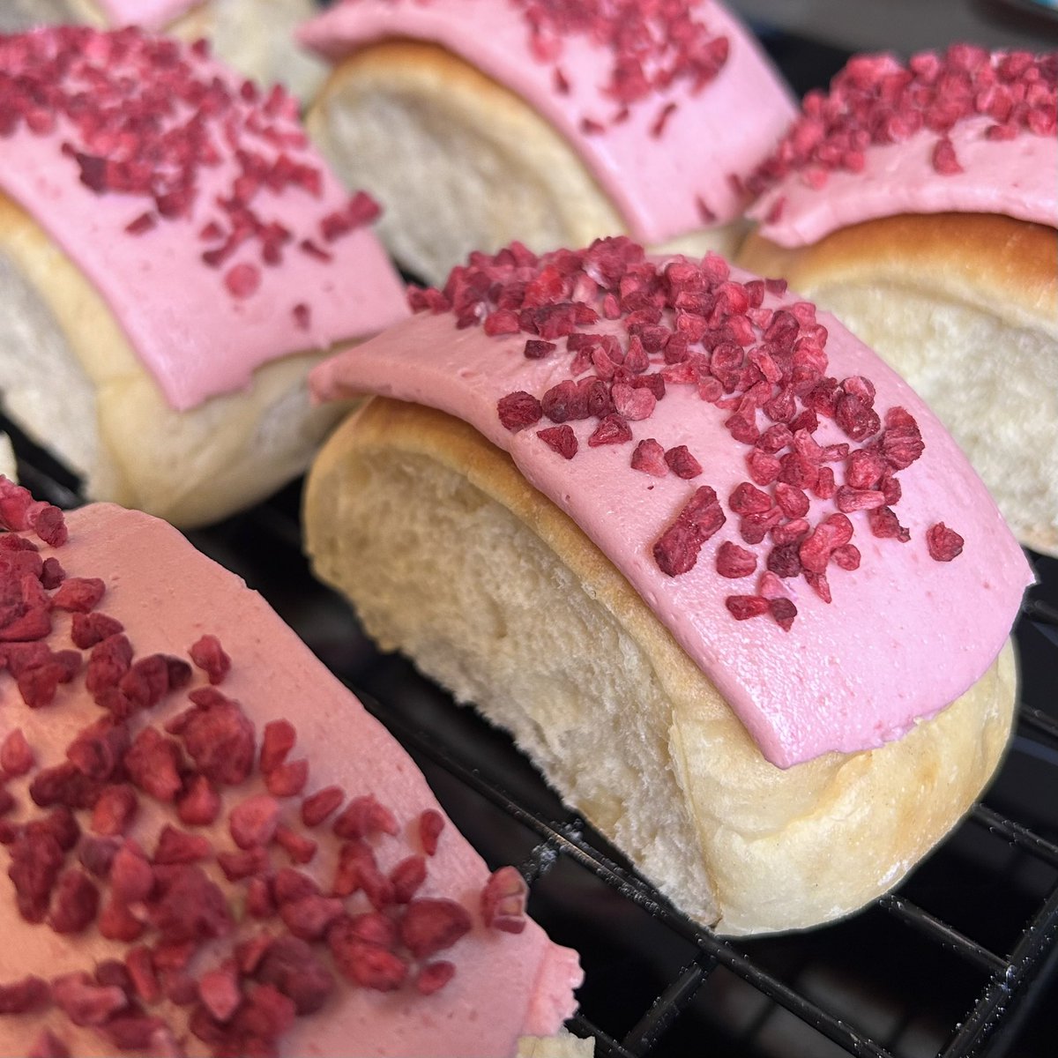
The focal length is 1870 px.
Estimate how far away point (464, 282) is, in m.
0.26
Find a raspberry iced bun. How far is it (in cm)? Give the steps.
Location: (681, 568)
Opposite edges: (401, 324), (967, 806)
Apparent size = sqrt((967 - 401)^2 + (806 - 324)^2) = 743 px
Actual size: about 9.5 cm
Depth = focal length * actual size / apparent size = 1870 * 9.5 / 743 = 23.9 cm
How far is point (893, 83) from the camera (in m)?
0.30
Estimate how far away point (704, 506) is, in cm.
22.3
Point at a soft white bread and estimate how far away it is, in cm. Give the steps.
Location: (622, 683)
Opposite edges: (310, 477), (903, 874)
Apparent size = sqrt((903 - 310)^2 + (874 - 477)^2) = 714 px
Actual size: about 9.5 cm
Depth = focal length * actual size / apparent size = 1870 * 9.5 / 714 = 24.9 cm
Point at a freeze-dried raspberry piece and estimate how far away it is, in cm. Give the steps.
Location: (217, 736)
Opposite edges: (191, 691), (242, 781)
Apparent size = sqrt((242 - 191)^2 + (781 - 691)^2) = 103 px
Actual size: about 1.1 cm
Depth = focal length * actual size / apparent size = 1870 * 1.1 / 103 = 20.0 cm
